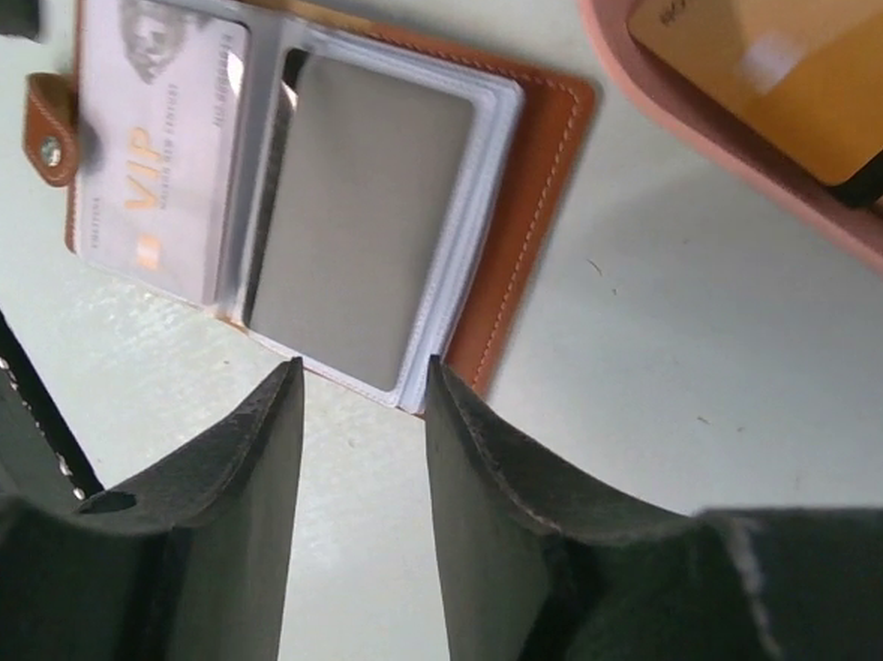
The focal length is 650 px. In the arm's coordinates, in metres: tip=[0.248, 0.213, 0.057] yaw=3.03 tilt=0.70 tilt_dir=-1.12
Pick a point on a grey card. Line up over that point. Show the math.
Grey card: at (380, 129)
Spot straight below the gripper: (414, 326)
Offset right in the picture ≈ -0.011 m
Offset up in the picture ≈ 0.053 m
Picture right, in the arm's axes = (cos(yaw), sin(yaw)) = (cos(3.03), sin(3.03)) = (-0.994, 0.111)
Picture up, in the arm's axes = (-sin(yaw), cos(yaw)) = (-0.111, -0.994)
Move = offset right × picture right + offset up × picture up = -0.011 × (-0.994, 0.111) + 0.053 × (-0.111, -0.994) = (0.005, -0.054) m
New position = tip + move = (0.248, 0.213) + (0.005, -0.054) = (0.253, 0.159) m
Length of the move = √(0.005² + (-0.054)²) = 0.054 m
Lined up before moving (within 0.02 m)? 0.054 ≥ 0.02, so no
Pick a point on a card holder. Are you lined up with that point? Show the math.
Card holder: at (353, 188)
Spot straight below the gripper: (414, 326)
Offset right in the picture ≈ -0.018 m
Offset up in the picture ≈ 0.037 m
Picture right, in the arm's axes = (cos(yaw), sin(yaw)) = (cos(3.03), sin(3.03)) = (-0.994, 0.111)
Picture up, in the arm's axes = (-sin(yaw), cos(yaw)) = (-0.111, -0.994)
Move = offset right × picture right + offset up × picture up = -0.018 × (-0.994, 0.111) + 0.037 × (-0.111, -0.994) = (0.014, -0.039) m
New position = tip + move = (0.248, 0.213) + (0.014, -0.039) = (0.262, 0.174) m
Length of the move = √(0.014² + (-0.039)²) = 0.041 m
Lined up (within 0.02 m)? 0.041 ≥ 0.02, so no
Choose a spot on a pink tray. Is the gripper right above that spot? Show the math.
Pink tray: at (852, 230)
Spot straight below the gripper: (414, 326)
Offset right in the picture ≈ 0.089 m
Offset up in the picture ≈ 0.041 m
Picture right, in the arm's axes = (cos(yaw), sin(yaw)) = (cos(3.03), sin(3.03)) = (-0.994, 0.111)
Picture up, in the arm's axes = (-sin(yaw), cos(yaw)) = (-0.111, -0.994)
Move = offset right × picture right + offset up × picture up = 0.089 × (-0.994, 0.111) + 0.041 × (-0.111, -0.994) = (-0.093, -0.031) m
New position = tip + move = (0.248, 0.213) + (-0.093, -0.031) = (0.155, 0.182) m
Length of the move = √((-0.093)² + (-0.031)²) = 0.098 m
Lined up (within 0.02 m)? 0.098 ≥ 0.02, so no
